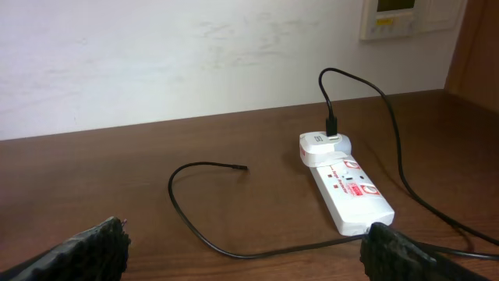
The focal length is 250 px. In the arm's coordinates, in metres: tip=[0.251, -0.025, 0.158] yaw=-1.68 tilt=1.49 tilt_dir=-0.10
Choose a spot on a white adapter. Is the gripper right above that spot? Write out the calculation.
White adapter: pixel (359, 208)
Spot straight below the gripper: below the picture
Offset right in the picture ≈ 0.115 m
Offset up in the picture ≈ 0.150 m
Picture right, in the arm's axes = (cos(yaw), sin(yaw)) = (cos(-1.68), sin(-1.68)) = (-0.109, -0.994)
Picture up, in the arm's axes = (-sin(yaw), cos(yaw)) = (0.994, -0.109)
Move = offset right × picture right + offset up × picture up = 0.115 × (-0.109, -0.994) + 0.150 × (0.994, -0.109) = (0.137, -0.131) m
Target = tip + move = (0.251, -0.025) + (0.137, -0.131) = (0.388, -0.156) m
Length of the move = √(0.137² + (-0.131)²) = 0.190 m
Lined up (within 0.02 m)? 0.190 ≥ 0.02, so no
